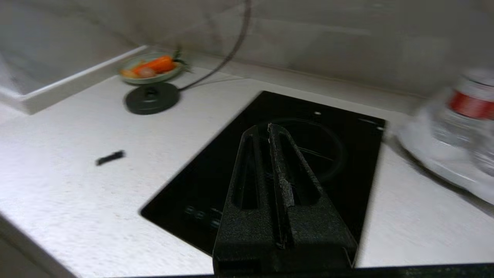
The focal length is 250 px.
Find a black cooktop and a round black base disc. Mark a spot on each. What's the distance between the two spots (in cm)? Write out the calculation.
Black cooktop: at (337, 134), depth ≈ 50.7 cm
Round black base disc: at (155, 97), depth ≈ 61.0 cm
Gap across the image ≈ 41.8 cm
Depth gap = 61.0 - 50.7 = 10.3 cm
Distance = √(gap across the image² + depth gap²) = √(41.8² + 10.3²) = 43.1 cm
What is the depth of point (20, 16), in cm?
53.9
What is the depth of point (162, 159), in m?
0.467
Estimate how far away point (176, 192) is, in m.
0.404
